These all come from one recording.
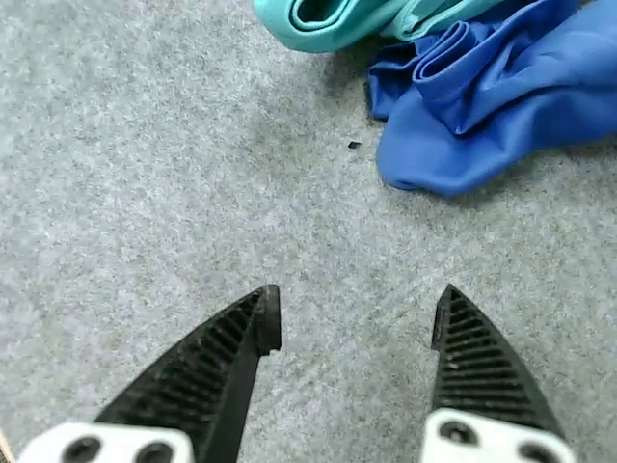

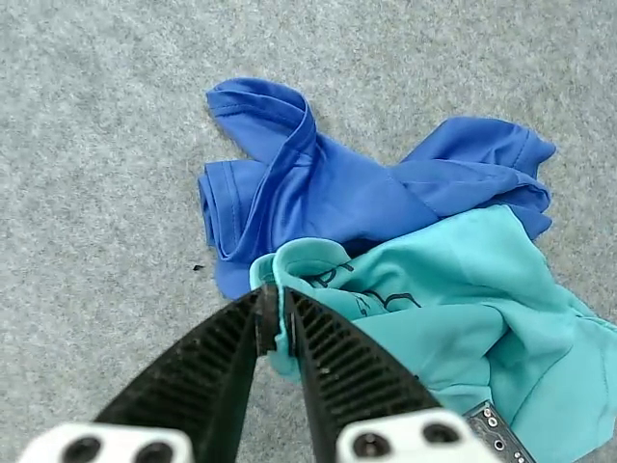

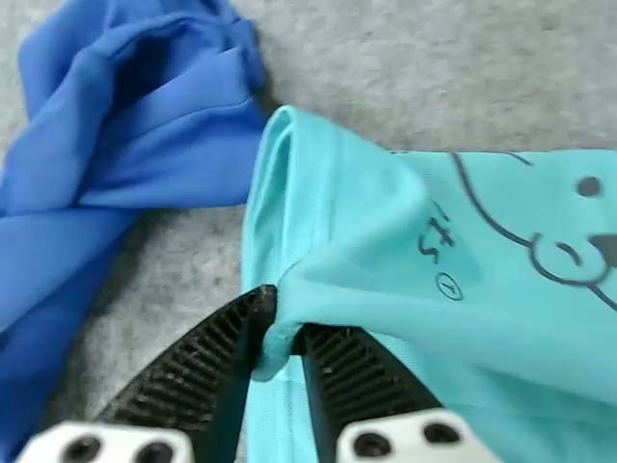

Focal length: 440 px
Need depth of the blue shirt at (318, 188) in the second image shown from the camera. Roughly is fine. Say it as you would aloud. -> two hundred seventy-four millimetres
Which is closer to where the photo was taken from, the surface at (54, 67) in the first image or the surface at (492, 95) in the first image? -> the surface at (492, 95) in the first image
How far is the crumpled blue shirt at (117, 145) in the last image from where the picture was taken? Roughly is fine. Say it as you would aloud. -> one hundred fifty-seven millimetres
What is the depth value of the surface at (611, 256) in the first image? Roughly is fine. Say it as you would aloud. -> two hundred millimetres
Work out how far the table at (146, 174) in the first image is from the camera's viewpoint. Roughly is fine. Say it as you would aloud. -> two hundred twenty-two millimetres
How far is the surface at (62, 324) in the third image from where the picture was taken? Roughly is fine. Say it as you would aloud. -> one hundred seventy millimetres
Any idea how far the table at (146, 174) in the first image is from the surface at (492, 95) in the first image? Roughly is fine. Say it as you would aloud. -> one hundred sixty-four millimetres
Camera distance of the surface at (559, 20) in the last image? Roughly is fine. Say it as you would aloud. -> one hundred eighty-eight millimetres
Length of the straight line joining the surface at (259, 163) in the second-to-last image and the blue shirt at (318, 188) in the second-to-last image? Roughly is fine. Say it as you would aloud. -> forty-one millimetres
